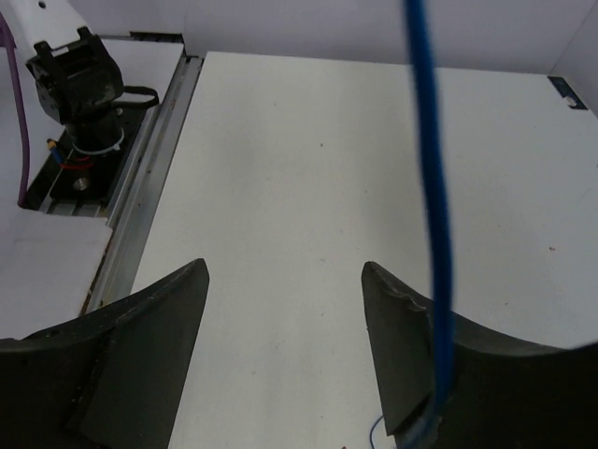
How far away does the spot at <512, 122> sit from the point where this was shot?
It's roughly 60.9 centimeters from the lens.
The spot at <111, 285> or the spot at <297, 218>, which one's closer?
the spot at <111, 285>
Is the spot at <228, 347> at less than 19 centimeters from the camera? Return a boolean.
False
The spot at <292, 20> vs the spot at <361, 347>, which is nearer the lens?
The spot at <361, 347> is nearer the lens.
